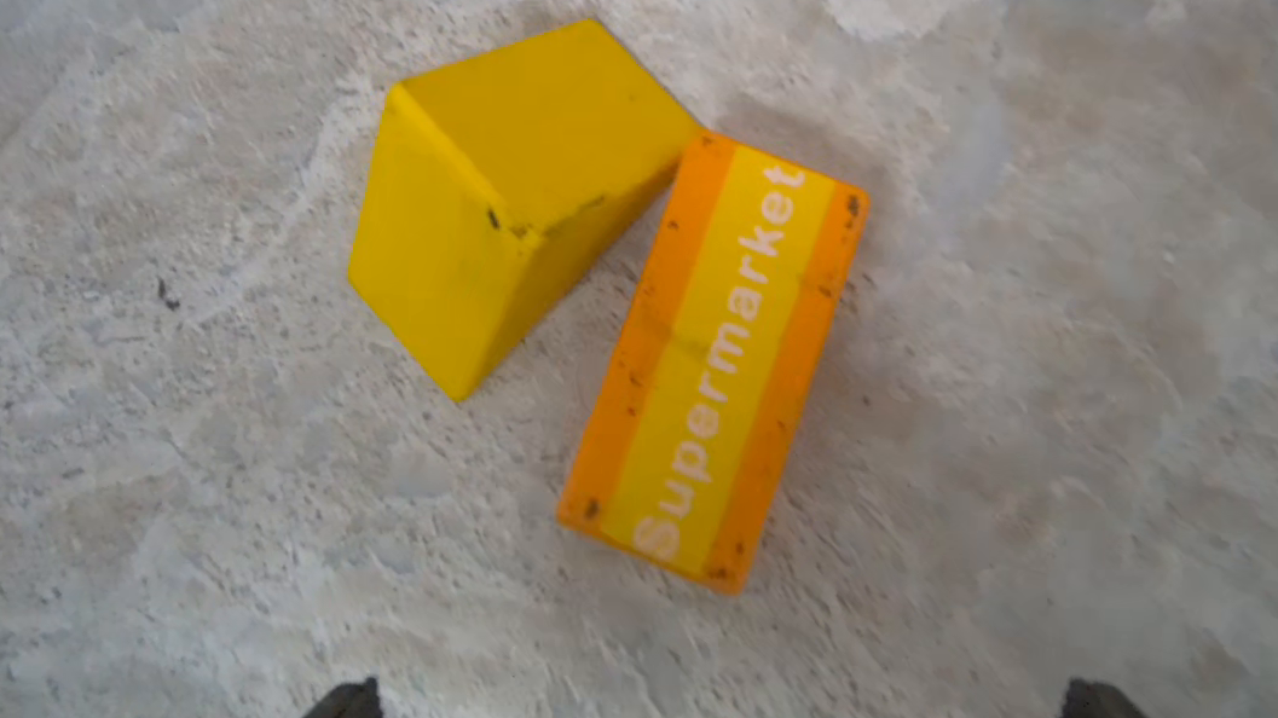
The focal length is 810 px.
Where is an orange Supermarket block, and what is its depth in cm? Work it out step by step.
Pixel: (716, 366)
Endpoints: (624, 328), (806, 394)
Apparent size = sqrt((806 - 624)^2 + (394 - 328)^2) = 194 px
Actual size ≈ 2.7 cm
Depth = focal length * actual size / apparent size = 810 * 2.7 / 194 = 11.3 cm
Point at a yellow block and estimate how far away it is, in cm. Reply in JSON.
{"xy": [501, 203], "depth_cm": 10.5}
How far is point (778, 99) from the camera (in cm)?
13.2
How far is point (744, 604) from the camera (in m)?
0.124
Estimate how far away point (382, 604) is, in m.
0.127
